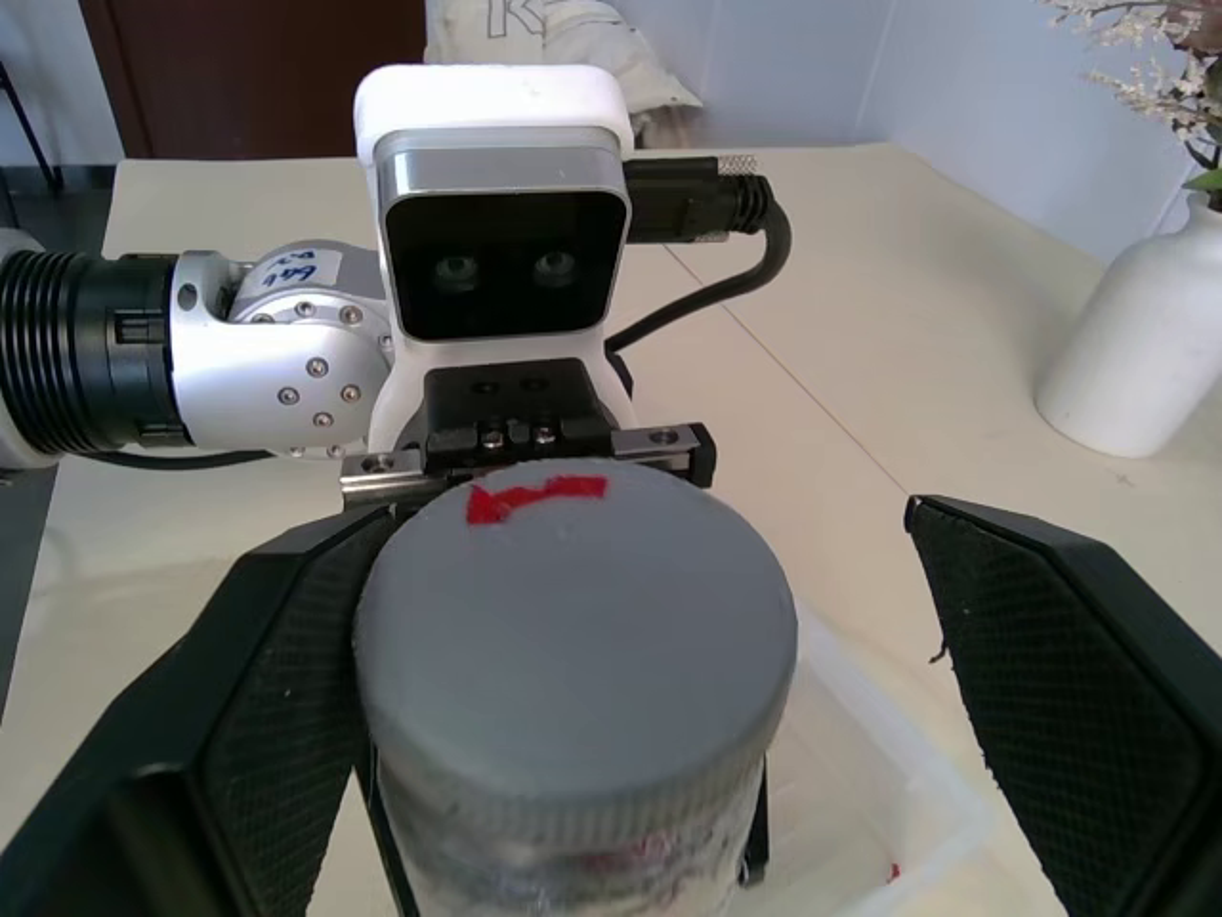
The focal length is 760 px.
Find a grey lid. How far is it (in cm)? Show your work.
Location: (575, 663)
Endpoints: (357, 620), (787, 684)
Size in pixels = sqrt((787 - 357)**2 + (684 - 620)**2) = 435 px
True size ~ 4.4 cm
Distance from the camera = focal length * true size / size in pixels = 760 * 4.4 / 435 = 7.7 cm
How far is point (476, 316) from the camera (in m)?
0.148
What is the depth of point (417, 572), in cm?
8.2
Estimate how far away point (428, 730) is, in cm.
6.8
